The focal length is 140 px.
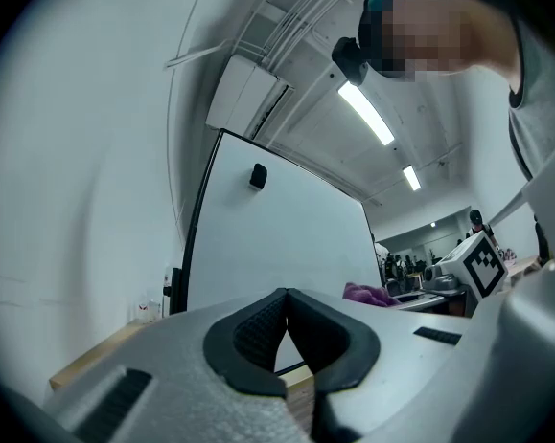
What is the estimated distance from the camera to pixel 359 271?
2.377ft

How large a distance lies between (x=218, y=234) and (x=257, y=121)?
1.777m

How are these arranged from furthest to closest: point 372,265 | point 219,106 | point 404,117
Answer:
point 404,117
point 219,106
point 372,265

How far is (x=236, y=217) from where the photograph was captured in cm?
44.4

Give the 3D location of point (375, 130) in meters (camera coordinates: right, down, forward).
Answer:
(1.320, -1.240, 1.514)

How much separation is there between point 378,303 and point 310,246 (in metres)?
0.448

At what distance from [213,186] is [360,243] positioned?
0.891m

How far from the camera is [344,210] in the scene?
34.66 inches

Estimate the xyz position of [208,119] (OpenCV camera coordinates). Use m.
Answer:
(-0.851, -1.232, 1.437)

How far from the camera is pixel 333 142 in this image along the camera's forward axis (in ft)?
7.993

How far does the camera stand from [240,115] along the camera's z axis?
1.443m

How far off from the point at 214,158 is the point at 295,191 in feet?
1.238

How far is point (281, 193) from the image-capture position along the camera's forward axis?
1.975 feet

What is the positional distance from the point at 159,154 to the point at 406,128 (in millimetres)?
3636

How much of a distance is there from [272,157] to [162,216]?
4.806 ft

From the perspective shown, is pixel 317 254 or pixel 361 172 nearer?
pixel 317 254

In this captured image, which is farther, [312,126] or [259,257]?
[312,126]

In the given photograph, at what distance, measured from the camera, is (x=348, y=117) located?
6.314 ft

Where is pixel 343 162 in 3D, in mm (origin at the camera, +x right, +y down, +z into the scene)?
(1474, -1333, 2898)

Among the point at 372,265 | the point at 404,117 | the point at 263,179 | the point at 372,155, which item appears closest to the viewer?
the point at 263,179

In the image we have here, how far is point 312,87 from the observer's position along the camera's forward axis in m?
1.214

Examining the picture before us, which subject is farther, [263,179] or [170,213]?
[170,213]

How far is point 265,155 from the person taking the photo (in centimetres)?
64.2
